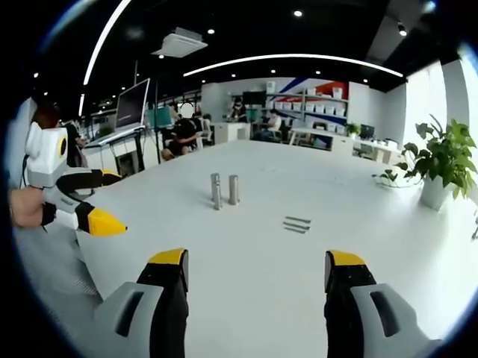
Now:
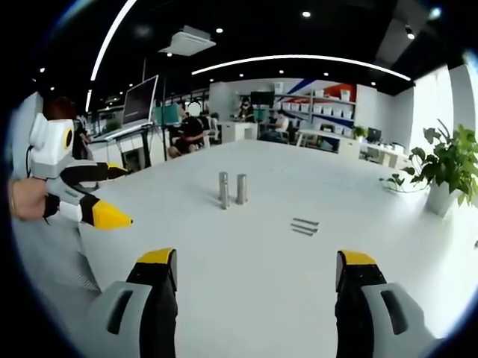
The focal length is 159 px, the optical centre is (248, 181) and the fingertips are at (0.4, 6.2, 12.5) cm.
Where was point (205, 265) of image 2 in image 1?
[200, 266]
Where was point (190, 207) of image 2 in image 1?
[184, 209]
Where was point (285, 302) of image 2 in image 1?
[278, 300]
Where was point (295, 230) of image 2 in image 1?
[287, 229]
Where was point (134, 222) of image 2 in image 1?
[128, 229]
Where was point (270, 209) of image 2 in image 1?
[262, 208]
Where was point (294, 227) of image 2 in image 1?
[287, 225]
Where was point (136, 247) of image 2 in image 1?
[133, 251]
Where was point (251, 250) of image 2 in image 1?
[244, 250]
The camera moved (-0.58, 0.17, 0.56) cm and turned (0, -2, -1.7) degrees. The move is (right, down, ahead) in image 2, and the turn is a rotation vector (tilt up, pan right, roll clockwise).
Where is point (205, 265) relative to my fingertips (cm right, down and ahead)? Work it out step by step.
Match in image 1: (200, 266)
Lens distortion: too large to triangulate
Depth ≈ 18.9 cm
Right of the camera ≈ -6.0 cm
Down from the camera ≈ 11.5 cm
From the fingertips = (right, down, depth) − fingertips = (-6.0, 11.5, 18.9) − (0.4, 6.2, 12.5) = (-6.4, 5.3, 6.4) cm
Between the fingers? no
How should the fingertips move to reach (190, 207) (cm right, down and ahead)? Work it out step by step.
Match in image 1: (184, 209)
Lens distortion: small
Corrected for the turn = (184, 209) rotated by (0, 2, 1.7) degrees = (190, 207)
Parallax in x = 190 − 190 = 0 px, too small to triangulate
Depth ≈ 32.1 cm
Right of the camera ≈ -12.4 cm
Down from the camera ≈ 5.6 cm
From the fingertips = (right, down, depth) − fingertips = (-12.4, 5.6, 32.1) − (0.4, 6.2, 12.5) = (-12.8, -0.6, 19.6) cm
Between the fingers? no
